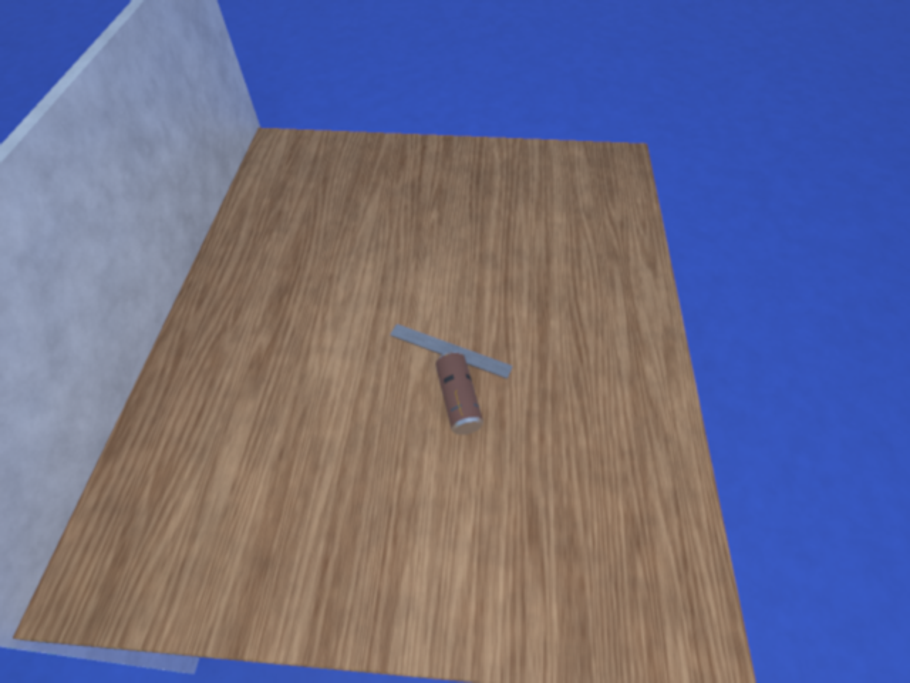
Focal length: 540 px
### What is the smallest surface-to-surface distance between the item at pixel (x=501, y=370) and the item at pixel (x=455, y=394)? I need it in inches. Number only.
0.4

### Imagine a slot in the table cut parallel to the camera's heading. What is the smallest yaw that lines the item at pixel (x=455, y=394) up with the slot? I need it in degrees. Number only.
12

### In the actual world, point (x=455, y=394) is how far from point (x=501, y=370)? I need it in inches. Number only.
4.7

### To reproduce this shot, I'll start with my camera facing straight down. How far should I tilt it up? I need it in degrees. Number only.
35

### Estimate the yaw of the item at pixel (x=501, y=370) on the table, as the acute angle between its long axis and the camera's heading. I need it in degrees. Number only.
65

